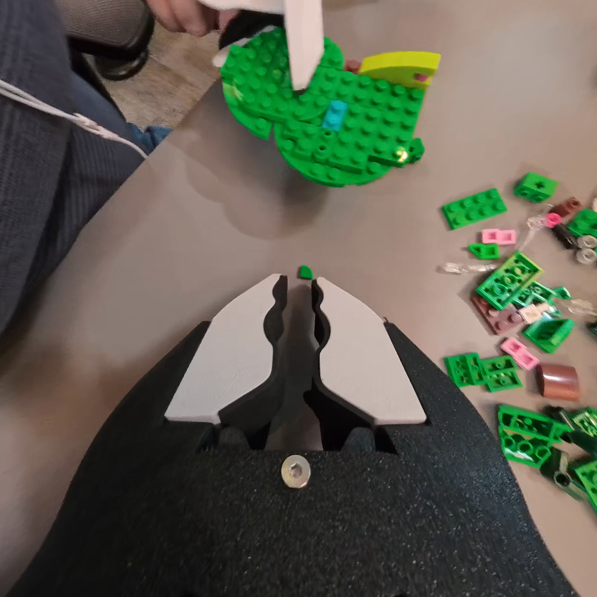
Query: whats closer to the camera the table located at [193, 210] or the green plate assembly located at [323, 113]
Result: The green plate assembly.
Query: Can you tell if point [425, 439] is more than 10 centimetres away from the camera? Reply YES or NO.
Result: NO.
Query: Does point [36, 493] or point [267, 55] sit farther from the camera?
Result: Point [36, 493].
